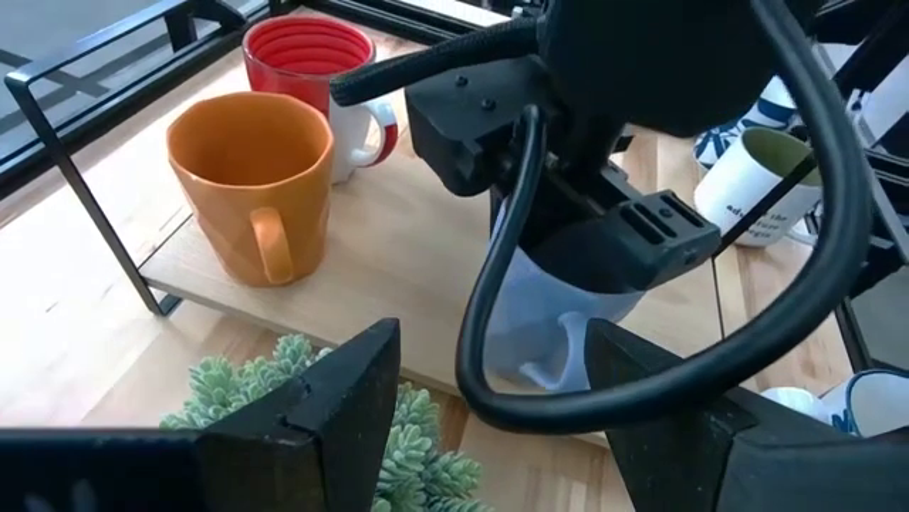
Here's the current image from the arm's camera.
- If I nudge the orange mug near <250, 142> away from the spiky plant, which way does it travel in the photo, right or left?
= left
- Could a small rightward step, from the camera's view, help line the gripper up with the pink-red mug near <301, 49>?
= no
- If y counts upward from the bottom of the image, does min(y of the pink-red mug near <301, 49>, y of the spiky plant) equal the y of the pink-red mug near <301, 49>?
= no
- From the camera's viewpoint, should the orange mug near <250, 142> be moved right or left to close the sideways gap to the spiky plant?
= right
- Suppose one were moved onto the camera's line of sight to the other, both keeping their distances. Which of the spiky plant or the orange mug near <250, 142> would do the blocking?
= the spiky plant
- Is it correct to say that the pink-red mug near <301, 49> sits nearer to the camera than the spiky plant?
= no
